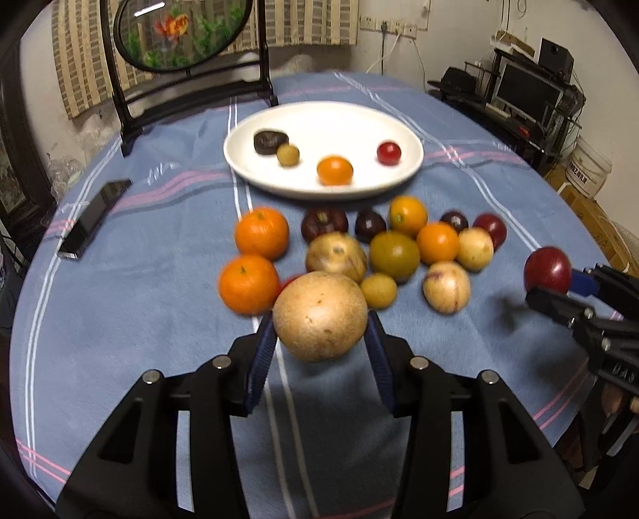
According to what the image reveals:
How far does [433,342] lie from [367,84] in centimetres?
61.9

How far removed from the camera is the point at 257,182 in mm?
221

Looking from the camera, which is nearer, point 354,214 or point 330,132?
point 354,214

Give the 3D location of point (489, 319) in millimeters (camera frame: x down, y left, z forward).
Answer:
(57, -144, 167)

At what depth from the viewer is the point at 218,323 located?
0.169 m

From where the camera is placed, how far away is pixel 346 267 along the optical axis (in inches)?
6.64

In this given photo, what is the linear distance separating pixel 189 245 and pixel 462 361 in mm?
255

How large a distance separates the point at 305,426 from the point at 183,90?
4.170 ft

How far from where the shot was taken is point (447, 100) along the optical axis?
1019 millimetres

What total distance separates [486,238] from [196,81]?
1.225m

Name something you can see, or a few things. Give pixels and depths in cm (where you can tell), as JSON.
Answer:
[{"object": "tan round fruit", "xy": [320, 315], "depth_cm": 10.0}, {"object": "white oval plate", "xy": [407, 139], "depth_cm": 29.9}, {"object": "black stand", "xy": [183, 34]}, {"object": "black phone", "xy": [94, 220]}, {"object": "blue tablecloth", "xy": [139, 319], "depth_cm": 16.3}]

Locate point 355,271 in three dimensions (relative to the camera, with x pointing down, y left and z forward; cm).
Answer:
(1.3, -2.5, 17.0)

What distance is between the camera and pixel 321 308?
10.1 centimetres

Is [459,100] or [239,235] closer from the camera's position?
[239,235]

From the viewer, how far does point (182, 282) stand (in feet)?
0.620

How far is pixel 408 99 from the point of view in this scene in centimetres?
46.3

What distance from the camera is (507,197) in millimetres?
269

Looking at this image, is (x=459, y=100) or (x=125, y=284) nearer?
(x=125, y=284)
